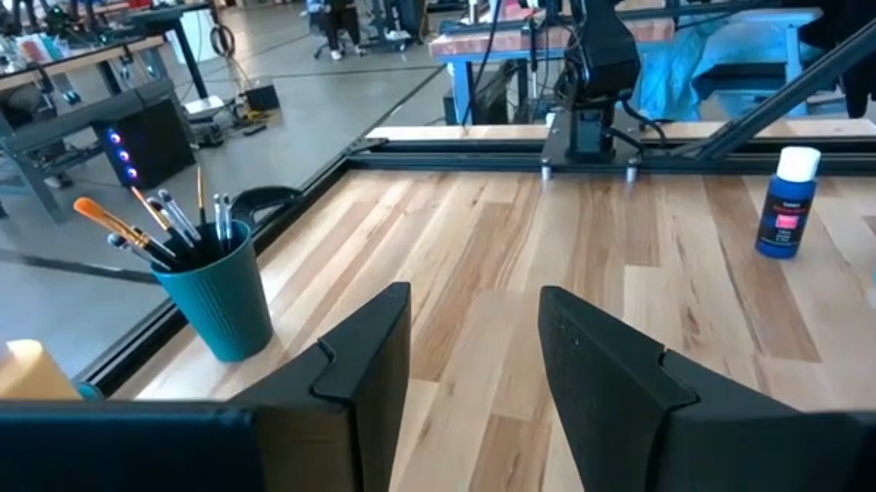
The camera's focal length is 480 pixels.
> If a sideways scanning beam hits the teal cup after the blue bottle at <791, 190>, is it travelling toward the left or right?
left
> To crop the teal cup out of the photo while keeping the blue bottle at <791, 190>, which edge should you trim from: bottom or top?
bottom
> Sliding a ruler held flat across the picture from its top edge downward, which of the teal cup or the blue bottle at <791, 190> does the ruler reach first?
the blue bottle
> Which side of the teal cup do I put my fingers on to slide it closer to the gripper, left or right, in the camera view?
left
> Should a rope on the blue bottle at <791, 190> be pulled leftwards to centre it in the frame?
yes
